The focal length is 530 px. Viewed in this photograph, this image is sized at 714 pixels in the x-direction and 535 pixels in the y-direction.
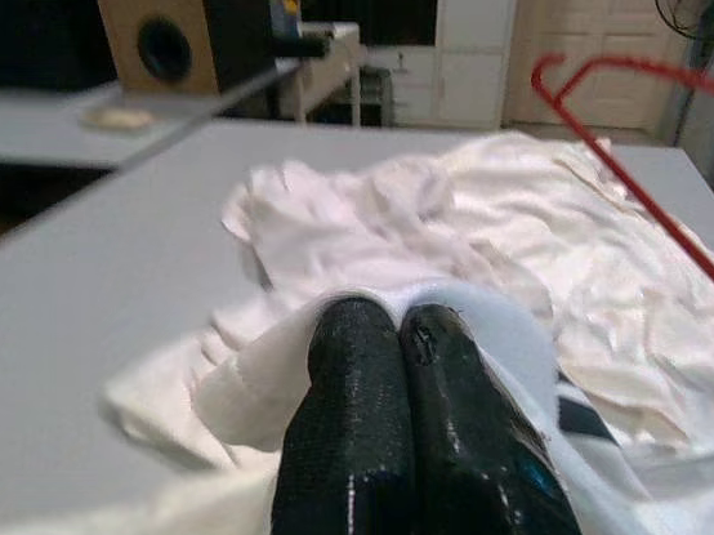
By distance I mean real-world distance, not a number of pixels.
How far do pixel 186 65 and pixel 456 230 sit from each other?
693 mm

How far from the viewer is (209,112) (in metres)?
0.887

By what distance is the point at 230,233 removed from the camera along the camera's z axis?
1.735ft

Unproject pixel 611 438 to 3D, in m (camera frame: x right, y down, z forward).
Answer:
(0.140, 0.094, 0.284)

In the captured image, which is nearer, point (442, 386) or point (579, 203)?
point (442, 386)

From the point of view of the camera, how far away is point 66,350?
1.271 feet

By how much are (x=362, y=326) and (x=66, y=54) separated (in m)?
1.118

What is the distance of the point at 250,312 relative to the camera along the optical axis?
0.376 metres

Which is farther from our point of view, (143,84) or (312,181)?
(143,84)

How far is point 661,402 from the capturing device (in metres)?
0.315

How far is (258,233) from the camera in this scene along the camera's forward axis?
0.491 m

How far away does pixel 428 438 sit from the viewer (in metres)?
0.061

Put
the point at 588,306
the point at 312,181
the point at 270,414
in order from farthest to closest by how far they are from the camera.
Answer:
the point at 312,181, the point at 588,306, the point at 270,414

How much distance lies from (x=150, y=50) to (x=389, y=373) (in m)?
1.040

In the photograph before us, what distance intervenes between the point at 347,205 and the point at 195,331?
0.190 metres

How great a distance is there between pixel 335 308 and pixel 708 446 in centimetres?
30.9

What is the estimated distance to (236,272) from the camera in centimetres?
47.0

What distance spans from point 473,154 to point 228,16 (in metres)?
0.622

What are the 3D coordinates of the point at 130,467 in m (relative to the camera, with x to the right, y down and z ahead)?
(-0.132, 0.117, 0.298)

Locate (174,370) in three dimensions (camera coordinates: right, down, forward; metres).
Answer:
(-0.122, 0.070, 0.345)

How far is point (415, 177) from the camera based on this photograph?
53.1 centimetres

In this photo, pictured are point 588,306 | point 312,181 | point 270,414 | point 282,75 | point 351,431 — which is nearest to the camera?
point 351,431
